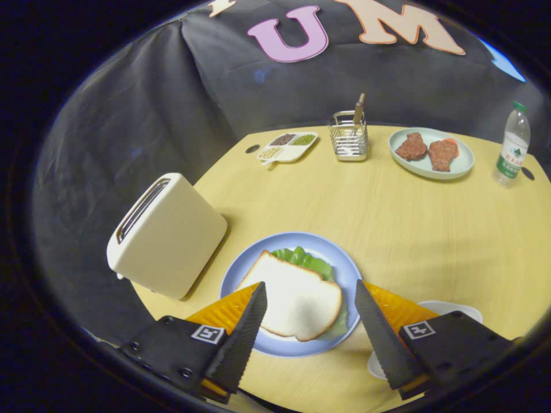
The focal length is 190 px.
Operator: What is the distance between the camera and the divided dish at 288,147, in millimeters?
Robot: Approximately 506 millimeters.
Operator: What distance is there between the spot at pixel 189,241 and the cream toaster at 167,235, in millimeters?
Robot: Approximately 46 millimeters.
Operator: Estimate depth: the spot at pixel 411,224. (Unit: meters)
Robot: The spot at pixel 411,224 sits about 0.234 meters away.
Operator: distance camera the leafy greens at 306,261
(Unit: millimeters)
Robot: Its depth is about 252 millimeters.
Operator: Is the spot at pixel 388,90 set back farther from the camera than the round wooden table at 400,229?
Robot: Yes.
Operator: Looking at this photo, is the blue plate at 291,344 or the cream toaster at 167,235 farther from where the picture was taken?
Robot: That's the cream toaster.
